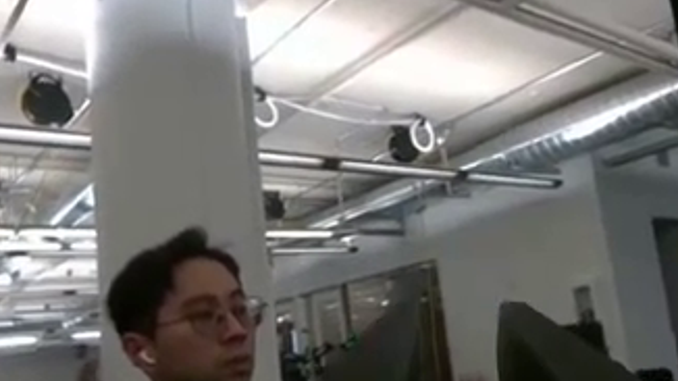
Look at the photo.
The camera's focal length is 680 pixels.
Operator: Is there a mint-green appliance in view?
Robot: No.
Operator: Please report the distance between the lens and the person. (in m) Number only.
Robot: 0.92
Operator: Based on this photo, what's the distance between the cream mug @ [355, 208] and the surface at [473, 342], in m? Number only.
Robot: Not in this picture.
